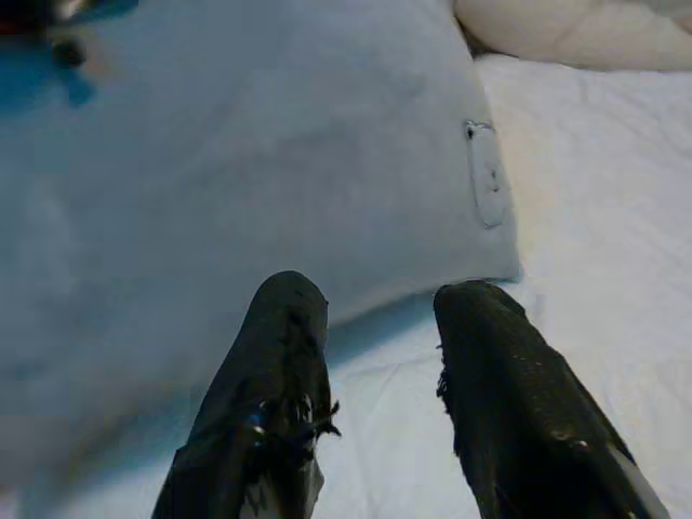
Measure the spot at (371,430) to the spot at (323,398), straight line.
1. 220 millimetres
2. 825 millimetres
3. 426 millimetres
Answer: 1.
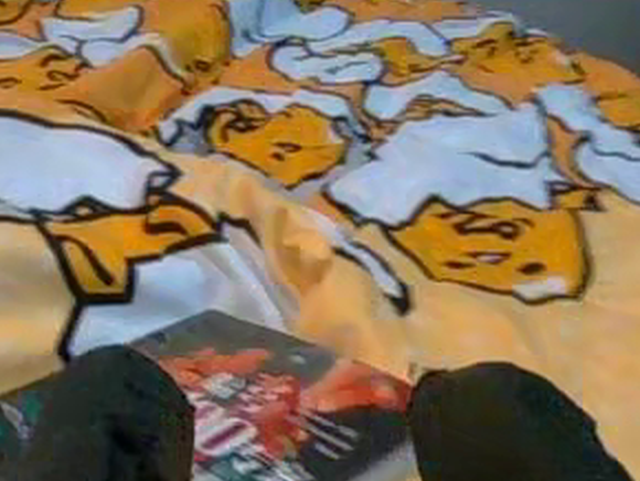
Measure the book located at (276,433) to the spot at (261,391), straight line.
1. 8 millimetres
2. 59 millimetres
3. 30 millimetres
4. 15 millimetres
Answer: 3.
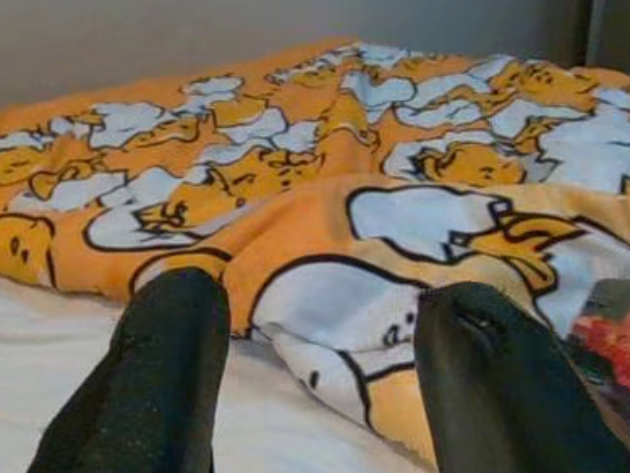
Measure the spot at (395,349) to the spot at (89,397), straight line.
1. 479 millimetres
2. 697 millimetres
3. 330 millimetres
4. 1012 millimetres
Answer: 3.
